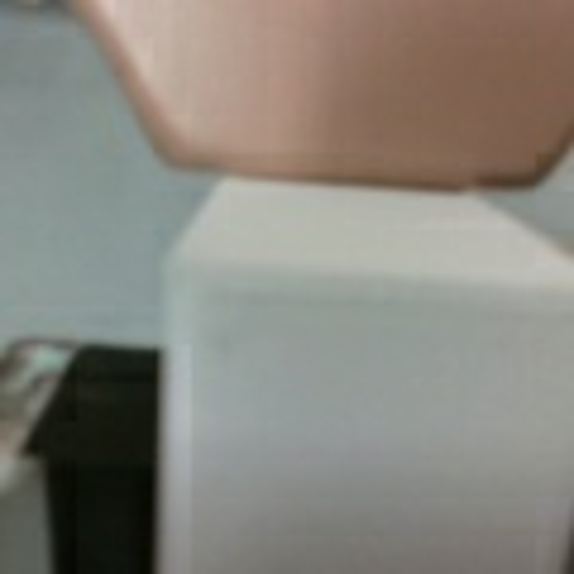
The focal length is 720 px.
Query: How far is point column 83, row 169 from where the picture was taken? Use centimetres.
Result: 28.7cm.
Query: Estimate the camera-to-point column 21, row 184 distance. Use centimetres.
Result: 28.7cm.
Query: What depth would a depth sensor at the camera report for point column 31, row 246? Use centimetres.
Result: 29.2cm.
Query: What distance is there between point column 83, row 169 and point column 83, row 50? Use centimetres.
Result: 4.4cm.
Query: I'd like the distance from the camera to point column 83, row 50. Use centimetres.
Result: 27.6cm.
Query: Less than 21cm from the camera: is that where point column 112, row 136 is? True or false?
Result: False.
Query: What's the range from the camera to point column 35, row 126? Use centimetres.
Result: 28.2cm.
